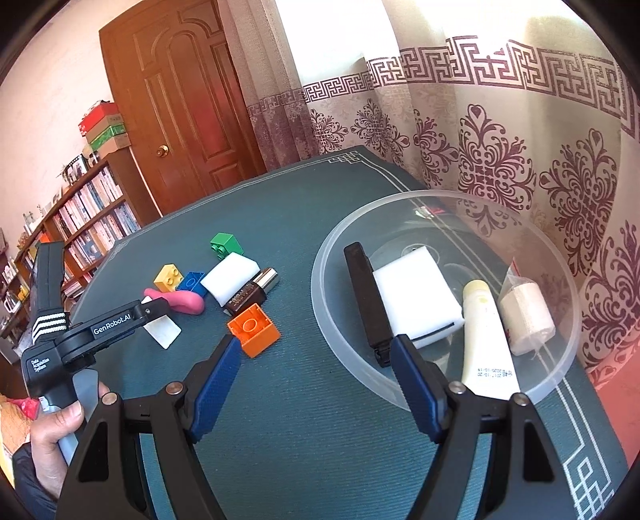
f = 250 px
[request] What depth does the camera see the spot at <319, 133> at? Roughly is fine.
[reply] 57 cm
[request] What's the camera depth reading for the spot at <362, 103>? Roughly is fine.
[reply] 47 cm
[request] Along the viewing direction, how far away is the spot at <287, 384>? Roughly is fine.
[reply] 17 cm
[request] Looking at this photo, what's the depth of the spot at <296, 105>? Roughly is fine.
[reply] 67 cm
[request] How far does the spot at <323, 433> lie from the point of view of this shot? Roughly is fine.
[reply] 13 cm
